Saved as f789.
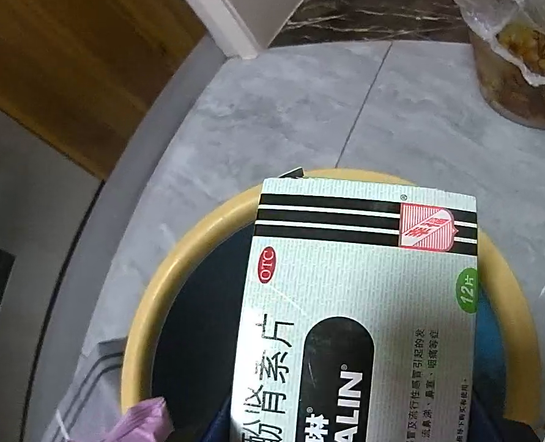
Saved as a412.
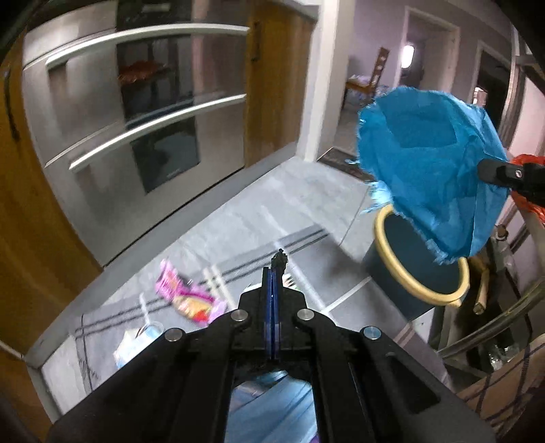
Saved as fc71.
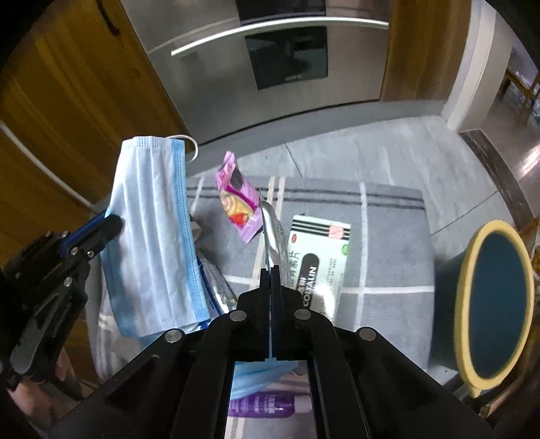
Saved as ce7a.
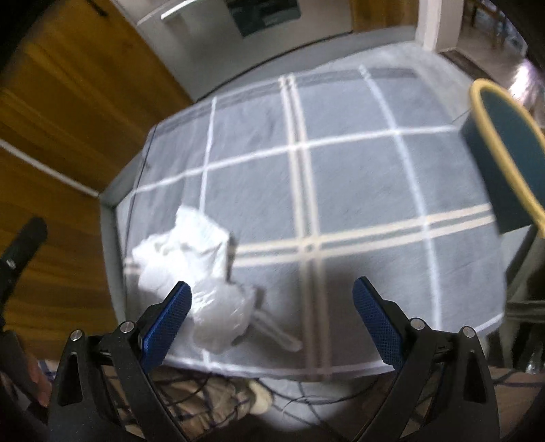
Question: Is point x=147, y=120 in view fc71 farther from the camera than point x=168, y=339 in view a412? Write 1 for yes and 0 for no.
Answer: 1

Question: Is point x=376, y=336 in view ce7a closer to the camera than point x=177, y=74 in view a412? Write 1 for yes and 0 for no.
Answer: 1

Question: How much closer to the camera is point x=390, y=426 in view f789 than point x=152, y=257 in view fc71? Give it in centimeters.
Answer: 6.4 centimetres

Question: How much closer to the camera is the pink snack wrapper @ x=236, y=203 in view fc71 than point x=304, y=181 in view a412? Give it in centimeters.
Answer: 67.8 centimetres

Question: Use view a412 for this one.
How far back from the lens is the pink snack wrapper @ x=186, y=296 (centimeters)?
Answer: 24.1 centimetres

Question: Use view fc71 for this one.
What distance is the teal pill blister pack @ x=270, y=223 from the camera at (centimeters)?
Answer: 14.4 centimetres

